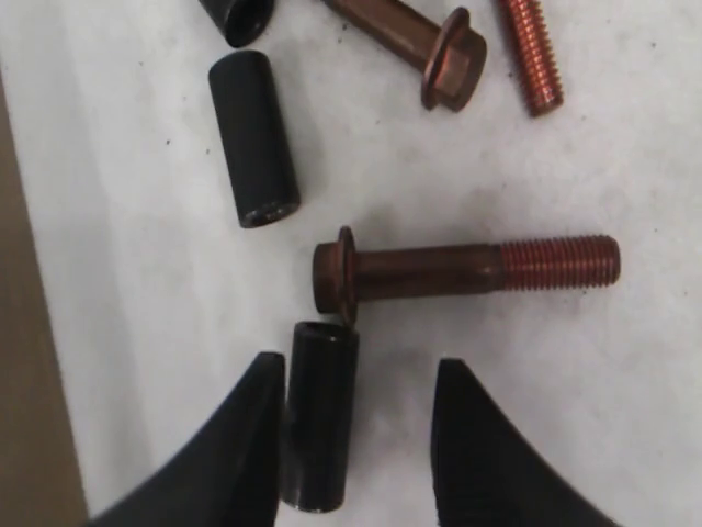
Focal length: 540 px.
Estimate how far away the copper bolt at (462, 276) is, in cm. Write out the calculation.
Real size ≈ 6.9 cm
Edge pixels: (313, 276), (618, 276)
Size in the image = 618 - 313 = 305 px
Depth = focal length * real size / size in the image = 540 * 6.9 / 305 = 12.2 cm
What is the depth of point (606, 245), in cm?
12.2
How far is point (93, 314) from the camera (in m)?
0.161
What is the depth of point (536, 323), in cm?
12.9
